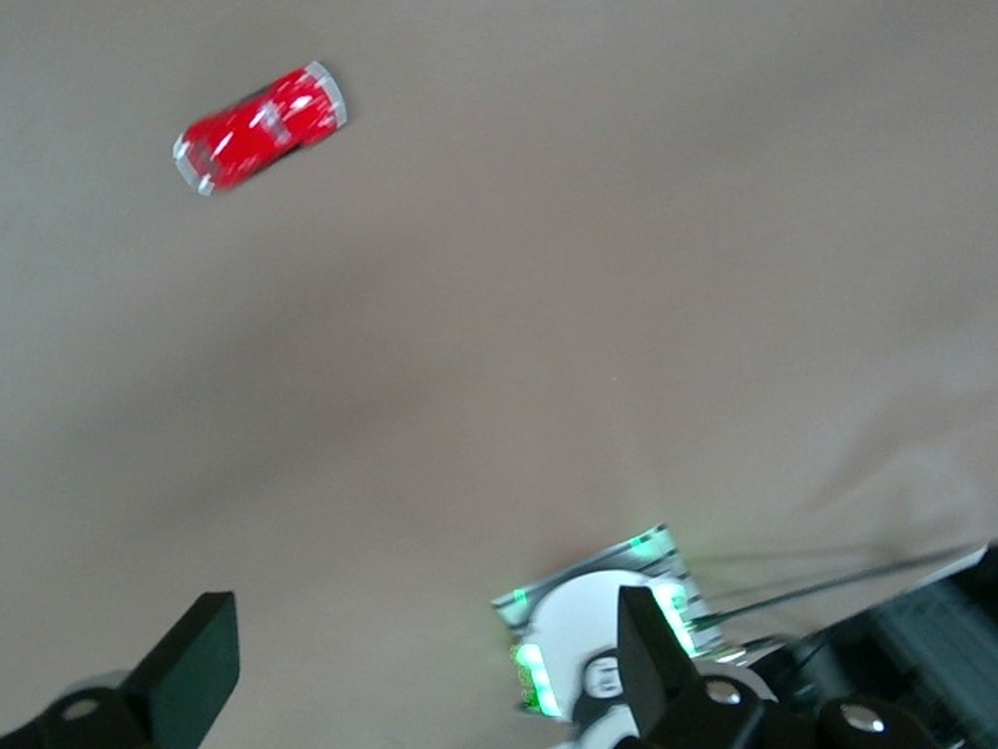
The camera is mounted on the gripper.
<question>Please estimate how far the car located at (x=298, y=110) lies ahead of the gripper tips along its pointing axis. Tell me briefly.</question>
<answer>Estimated 283 millimeters.</answer>
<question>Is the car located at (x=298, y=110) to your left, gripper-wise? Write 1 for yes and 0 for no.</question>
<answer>1</answer>
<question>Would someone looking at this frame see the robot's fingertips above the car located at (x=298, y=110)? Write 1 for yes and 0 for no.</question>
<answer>0.</answer>
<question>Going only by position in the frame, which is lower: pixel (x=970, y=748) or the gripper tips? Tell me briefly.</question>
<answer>In the frame, pixel (x=970, y=748) appears lower than the gripper tips.</answer>
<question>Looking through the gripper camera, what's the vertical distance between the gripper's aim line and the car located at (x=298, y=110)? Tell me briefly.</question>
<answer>Offset is 203 millimeters up.</answer>
